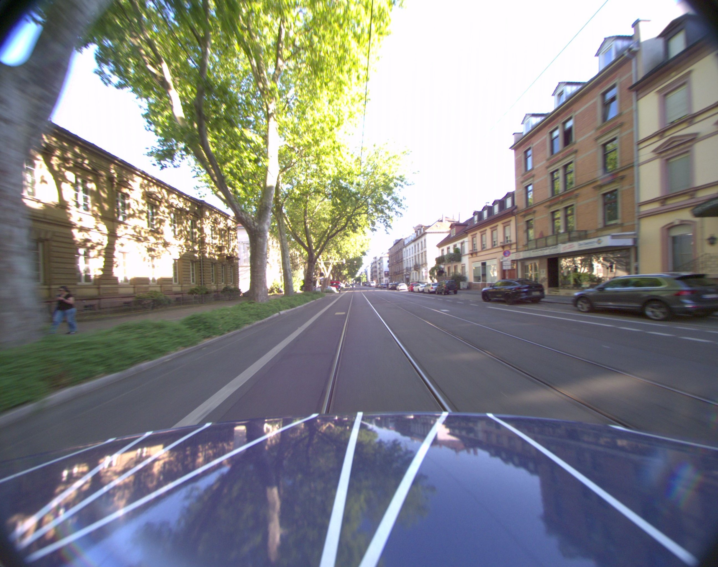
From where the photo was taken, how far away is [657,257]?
13907mm

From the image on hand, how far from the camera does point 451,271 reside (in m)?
41.9

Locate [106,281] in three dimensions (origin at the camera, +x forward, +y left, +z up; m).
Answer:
(16.13, 16.22, 0.34)

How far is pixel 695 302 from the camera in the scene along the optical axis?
8208 mm

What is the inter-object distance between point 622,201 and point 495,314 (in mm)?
12154

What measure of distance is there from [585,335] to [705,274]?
36.1ft

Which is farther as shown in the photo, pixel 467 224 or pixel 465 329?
pixel 467 224

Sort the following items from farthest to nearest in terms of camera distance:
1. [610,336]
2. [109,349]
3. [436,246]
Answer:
1. [436,246]
2. [610,336]
3. [109,349]

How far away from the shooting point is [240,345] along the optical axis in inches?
287

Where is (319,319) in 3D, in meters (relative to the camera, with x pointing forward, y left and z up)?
(12.04, 1.94, -1.59)

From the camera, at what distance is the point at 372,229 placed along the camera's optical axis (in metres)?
28.3

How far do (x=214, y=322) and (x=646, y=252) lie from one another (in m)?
22.2

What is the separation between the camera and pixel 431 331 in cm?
843

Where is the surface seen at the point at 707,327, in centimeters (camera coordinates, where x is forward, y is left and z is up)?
(826, -1138, -133)

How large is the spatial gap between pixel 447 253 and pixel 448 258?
5345mm

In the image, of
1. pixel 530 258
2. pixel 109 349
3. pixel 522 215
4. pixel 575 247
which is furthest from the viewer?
pixel 522 215

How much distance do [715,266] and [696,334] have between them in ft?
26.3

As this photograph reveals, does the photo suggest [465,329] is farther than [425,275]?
No

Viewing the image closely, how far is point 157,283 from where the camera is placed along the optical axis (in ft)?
67.7

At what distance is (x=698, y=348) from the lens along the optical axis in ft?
19.5

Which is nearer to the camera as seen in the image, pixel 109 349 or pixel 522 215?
pixel 109 349

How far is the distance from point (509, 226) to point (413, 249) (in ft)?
130

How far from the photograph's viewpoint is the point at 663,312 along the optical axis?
8704 mm
